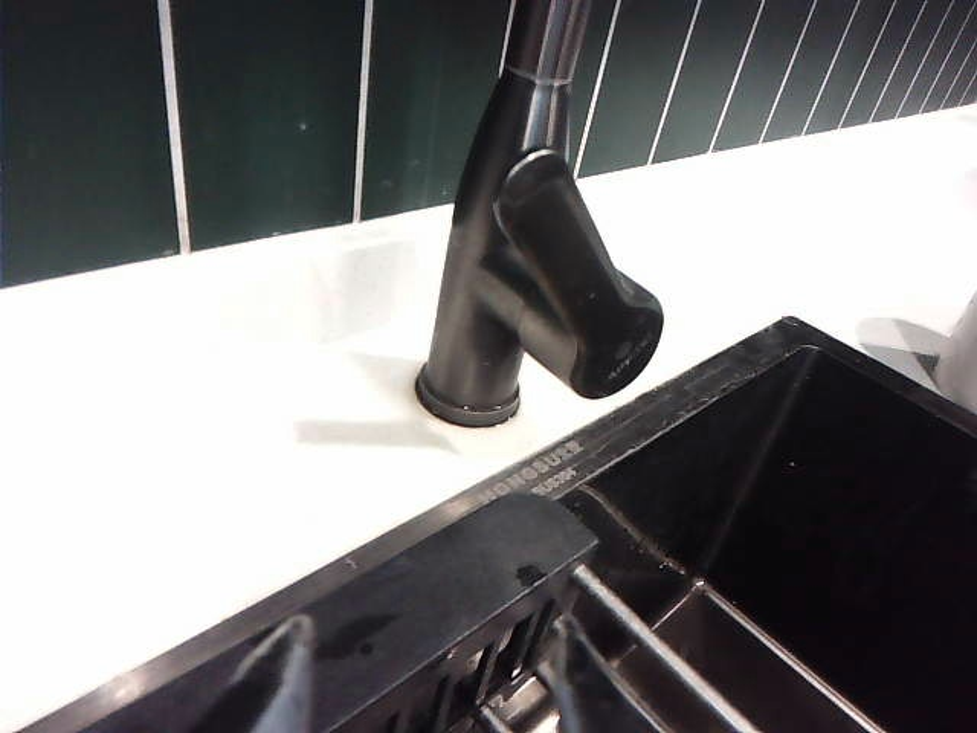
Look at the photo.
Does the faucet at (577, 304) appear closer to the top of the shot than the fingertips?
Yes.

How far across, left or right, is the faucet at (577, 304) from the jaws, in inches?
Laterally, the faucet at (577, 304) lies away from the gripper tips by 1.2 in right.

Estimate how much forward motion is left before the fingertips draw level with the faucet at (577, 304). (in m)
Ignoring sideways offset, the faucet at (577, 304) is ahead of the fingertips along the gripper's axis by 0.126 m.

